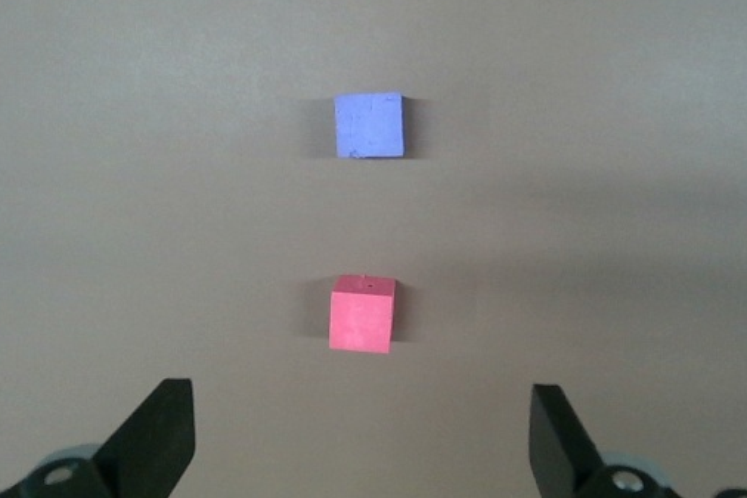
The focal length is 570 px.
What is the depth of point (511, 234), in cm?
59.9
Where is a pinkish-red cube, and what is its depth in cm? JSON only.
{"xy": [362, 314], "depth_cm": 55.7}
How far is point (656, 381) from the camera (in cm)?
61.6
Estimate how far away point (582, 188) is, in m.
0.590
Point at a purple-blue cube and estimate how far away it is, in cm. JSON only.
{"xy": [369, 124], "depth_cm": 53.2}
